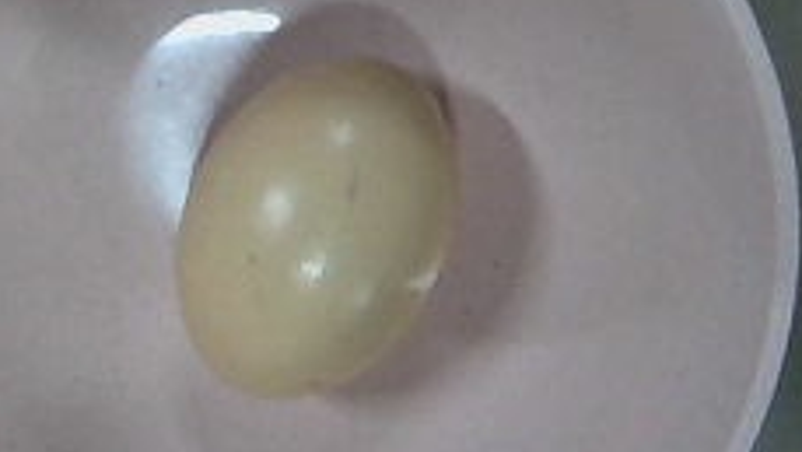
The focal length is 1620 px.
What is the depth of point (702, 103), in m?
0.234
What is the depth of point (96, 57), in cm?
27.8
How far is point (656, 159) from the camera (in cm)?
25.1
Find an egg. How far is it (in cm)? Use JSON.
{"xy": [316, 226], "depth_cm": 24.8}
